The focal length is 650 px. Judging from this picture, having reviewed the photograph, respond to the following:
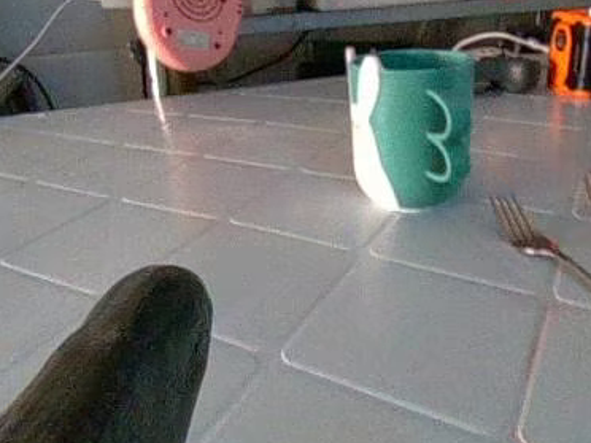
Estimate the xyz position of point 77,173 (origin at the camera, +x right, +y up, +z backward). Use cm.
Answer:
(-18.4, 4.0, -57.9)

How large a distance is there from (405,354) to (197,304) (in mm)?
197

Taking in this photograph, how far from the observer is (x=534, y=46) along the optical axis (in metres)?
0.815

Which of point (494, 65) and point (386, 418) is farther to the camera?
point (494, 65)

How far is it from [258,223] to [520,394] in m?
0.232

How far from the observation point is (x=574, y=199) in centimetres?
43.1

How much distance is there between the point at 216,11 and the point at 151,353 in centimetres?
77.1

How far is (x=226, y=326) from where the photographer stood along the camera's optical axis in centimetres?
31.7

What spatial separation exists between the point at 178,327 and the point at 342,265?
0.923 feet

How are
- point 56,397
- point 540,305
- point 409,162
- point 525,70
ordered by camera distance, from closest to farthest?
point 56,397, point 540,305, point 409,162, point 525,70

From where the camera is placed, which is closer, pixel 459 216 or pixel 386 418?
pixel 386 418

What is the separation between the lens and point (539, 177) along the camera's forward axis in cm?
47.6

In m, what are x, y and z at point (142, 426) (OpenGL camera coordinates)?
(-0.018, -0.024, -0.076)

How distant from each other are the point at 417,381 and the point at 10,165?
49.1 centimetres

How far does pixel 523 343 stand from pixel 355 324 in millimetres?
79

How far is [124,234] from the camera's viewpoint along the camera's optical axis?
44.1 centimetres

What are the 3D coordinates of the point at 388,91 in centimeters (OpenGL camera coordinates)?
(5.7, 7.9, -39.3)

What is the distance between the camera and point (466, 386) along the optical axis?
255 mm

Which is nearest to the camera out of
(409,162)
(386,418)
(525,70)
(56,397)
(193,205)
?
(56,397)

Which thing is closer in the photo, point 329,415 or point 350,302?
point 329,415

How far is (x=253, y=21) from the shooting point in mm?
849

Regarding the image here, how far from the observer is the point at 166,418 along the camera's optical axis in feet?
0.275

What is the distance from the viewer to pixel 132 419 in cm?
7.3
